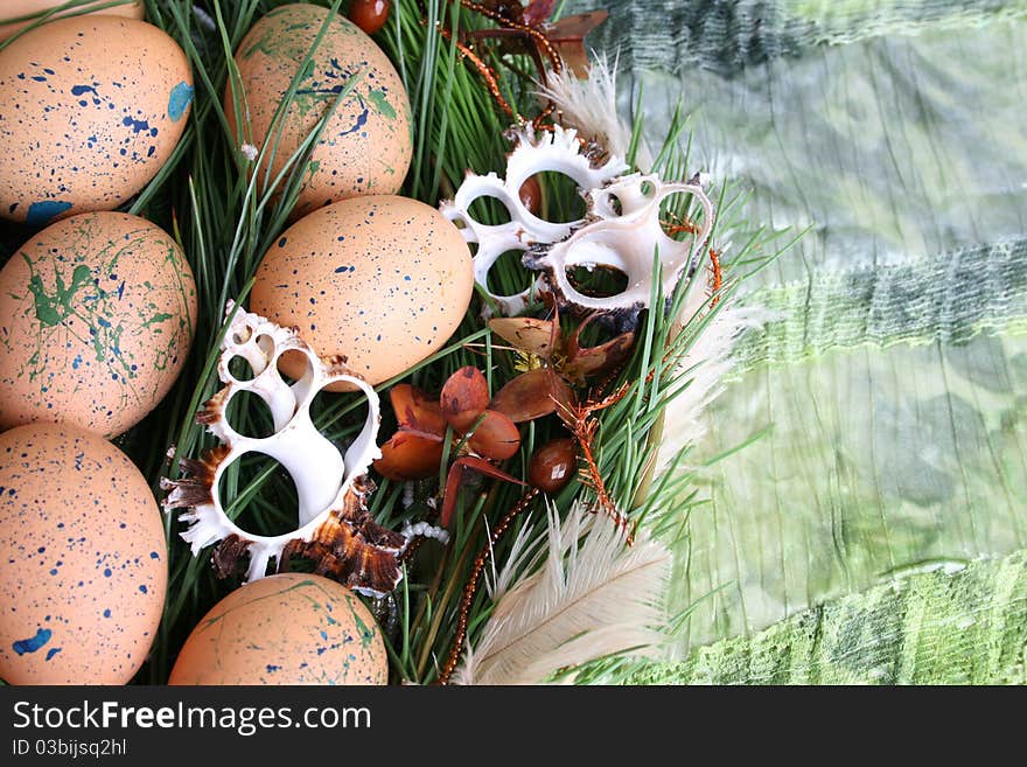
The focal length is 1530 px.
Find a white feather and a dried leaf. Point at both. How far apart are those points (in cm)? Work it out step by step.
White feather: pixel (573, 605), depth ≈ 37.7 cm
Dried leaf: pixel (459, 475), depth ≈ 38.9 cm
Gap in the image plane ≈ 4.2 cm
Depth gap = 38.9 - 37.7 = 1.2 cm
Straight-line distance = sqrt(gap in the image plane^2 + depth gap^2) = sqrt(4.2^2 + 1.2^2) = 4.4 cm
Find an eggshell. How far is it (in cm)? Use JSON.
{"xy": [369, 281], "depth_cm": 38.0}
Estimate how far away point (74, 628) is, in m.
0.342
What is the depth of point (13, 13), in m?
0.395
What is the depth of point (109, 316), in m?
0.368
